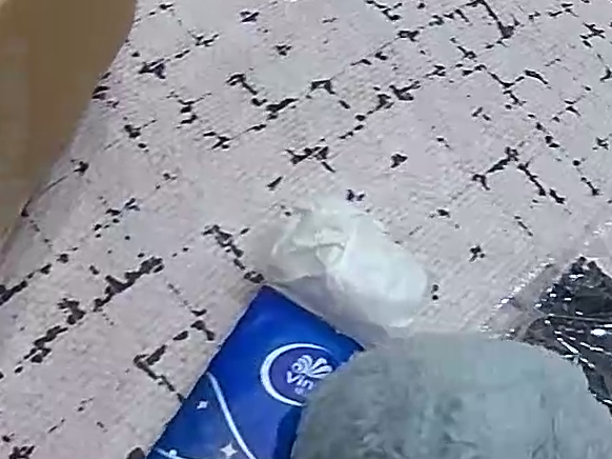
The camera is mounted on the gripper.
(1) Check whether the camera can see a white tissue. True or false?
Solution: true
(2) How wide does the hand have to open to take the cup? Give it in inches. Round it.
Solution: not in this picture
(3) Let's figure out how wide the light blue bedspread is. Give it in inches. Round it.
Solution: not in this picture
